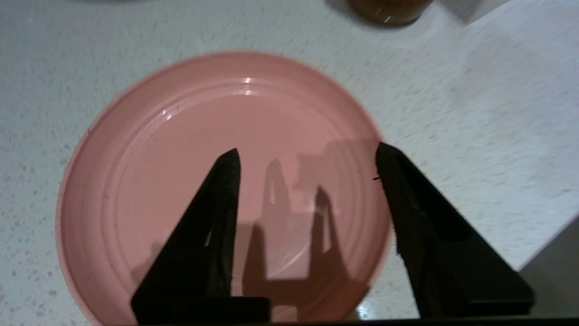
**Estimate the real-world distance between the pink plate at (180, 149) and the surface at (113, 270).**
91 mm.

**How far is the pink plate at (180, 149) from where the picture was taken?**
220 mm.

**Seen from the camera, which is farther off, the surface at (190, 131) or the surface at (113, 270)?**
The surface at (190, 131).

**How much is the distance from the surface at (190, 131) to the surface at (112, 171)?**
61 mm.

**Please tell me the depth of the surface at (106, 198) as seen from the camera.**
203 mm.

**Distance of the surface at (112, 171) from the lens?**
210 mm.

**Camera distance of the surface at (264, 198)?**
208 mm.

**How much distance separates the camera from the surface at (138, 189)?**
207 mm.

